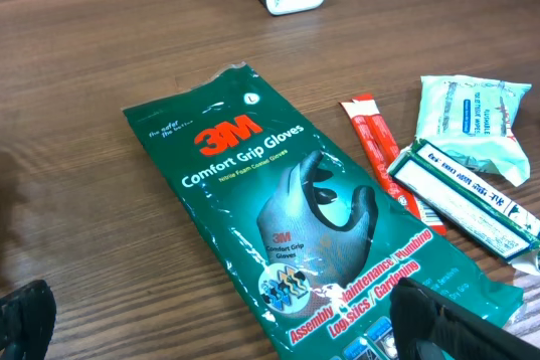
What's the left-right separation from the fingertips to the packet at <316, 241>?
About 6.1 cm to the right, I think.
If I'm looking through this camera, how far away is the packet at <316, 241>?
21.6 cm from the camera.
